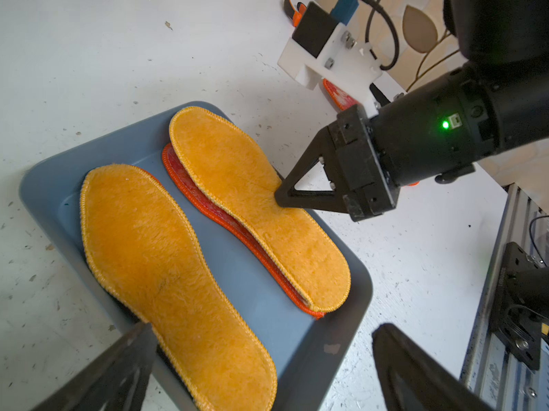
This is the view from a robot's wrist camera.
Operator: How far away from the viewer does the point at (165, 178) sit in cm? Round it. Digits only.
Robot: 24
Operator: depth from camera for the point at (167, 59)
In cm, please. Round it. Digits only.
Robot: 32
Operator: Estimate how far from the lens the point at (331, 68) is. In cm, please. Round it. Digits only.
Robot: 18
